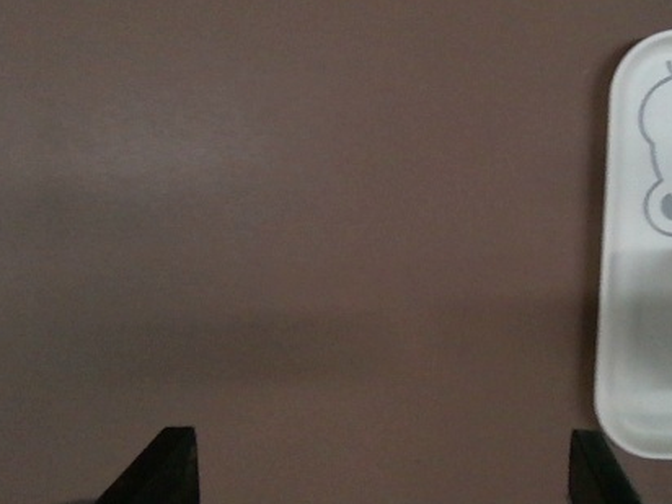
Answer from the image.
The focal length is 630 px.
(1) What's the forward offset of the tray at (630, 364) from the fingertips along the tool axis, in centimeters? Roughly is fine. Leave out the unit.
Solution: 17
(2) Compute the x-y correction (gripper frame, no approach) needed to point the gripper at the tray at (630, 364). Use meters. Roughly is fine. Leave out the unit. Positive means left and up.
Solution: -0.12, -0.03
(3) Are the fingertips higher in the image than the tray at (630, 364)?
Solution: no
